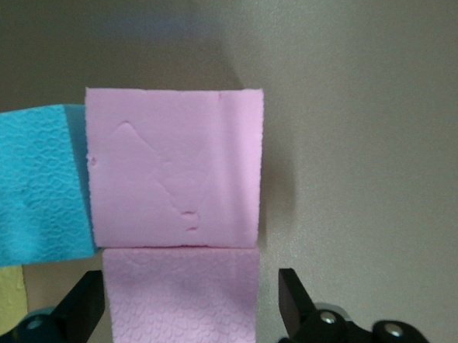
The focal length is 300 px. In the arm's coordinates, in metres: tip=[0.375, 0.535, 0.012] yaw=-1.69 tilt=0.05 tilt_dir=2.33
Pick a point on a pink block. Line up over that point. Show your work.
Pink block: pixel (181, 296)
Going straight down, the gripper lands at: (191, 273)
Gap right in the image ≈ -0.001 m
Gap up in the image ≈ 0.014 m (measured parallel to the ground, though from here the point appears below the landing spot)
Image right, in the arm's axes = (cos(yaw), sin(yaw)) = (cos(-1.69), sin(-1.69)) = (-0.119, -0.993)
Image up, in the arm's axes = (-sin(yaw), cos(yaw)) = (0.993, -0.119)
Move = gap right × image right + gap up × image up = -0.001 × (-0.119, -0.993) + 0.014 × (0.993, -0.119) = (0.014, -0.001) m
New position = tip + move = (0.375, 0.535) + (0.014, -0.001) = (0.389, 0.534) m
Distance to move = √(0.014² + (-0.001)²) = 0.014 m
Lined up to begin with (within 0.02 m)? 0.014 < 0.02, so yes
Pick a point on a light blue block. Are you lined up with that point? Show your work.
Light blue block: pixel (19, 187)
Going straight down, the gripper lands at: (191, 273)
Gap right in the image ≈ -0.059 m
Gap up in the image ≈ 0.059 m
Image right, in the arm's axes = (cos(yaw), sin(yaw)) = (cos(-1.69), sin(-1.69)) = (-0.119, -0.993)
Image up, in the arm's axes = (-sin(yaw), cos(yaw)) = (0.993, -0.119)
Move = gap right × image right + gap up × image up = -0.059 × (-0.119, -0.993) + 0.059 × (0.993, -0.119) = (0.066, 0.052) m
New position = tip + move = (0.375, 0.535) + (0.066, 0.052) = (0.441, 0.587) m
Distance to move = √(0.066² + 0.052²) = 0.084 m
Lined up (within 0.02 m)? 0.084 ≥ 0.02, so no
